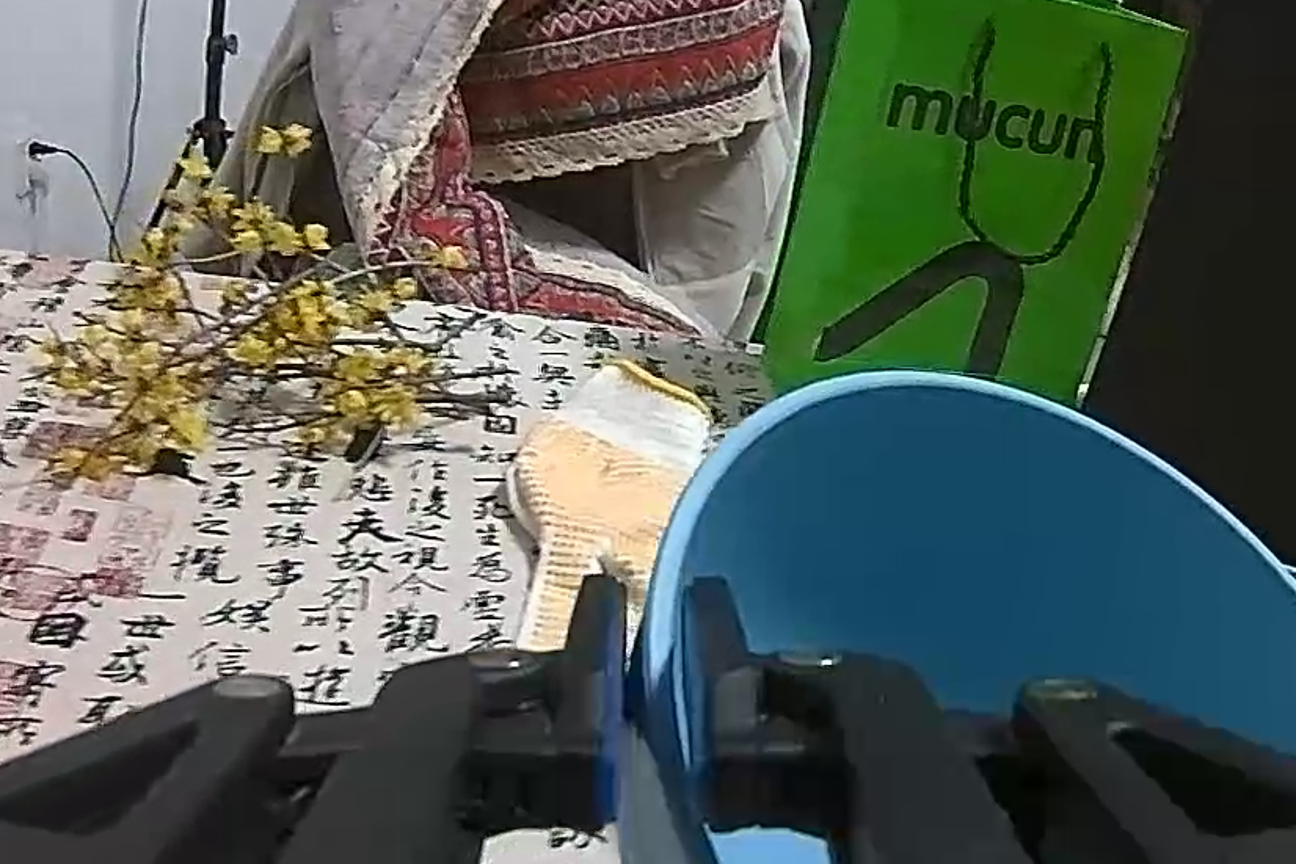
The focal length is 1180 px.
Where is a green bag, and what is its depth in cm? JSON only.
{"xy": [978, 174], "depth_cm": 61.8}
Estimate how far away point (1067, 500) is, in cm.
22.2
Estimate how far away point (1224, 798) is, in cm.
7.8
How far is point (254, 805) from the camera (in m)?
0.08
